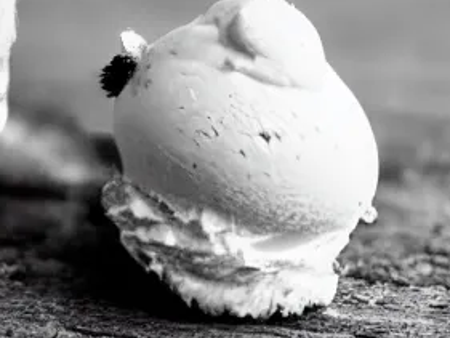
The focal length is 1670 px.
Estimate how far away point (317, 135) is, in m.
0.328
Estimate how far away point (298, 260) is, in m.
0.335
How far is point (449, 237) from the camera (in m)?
0.410
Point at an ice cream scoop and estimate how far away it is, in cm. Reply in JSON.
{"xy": [239, 159], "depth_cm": 32.6}
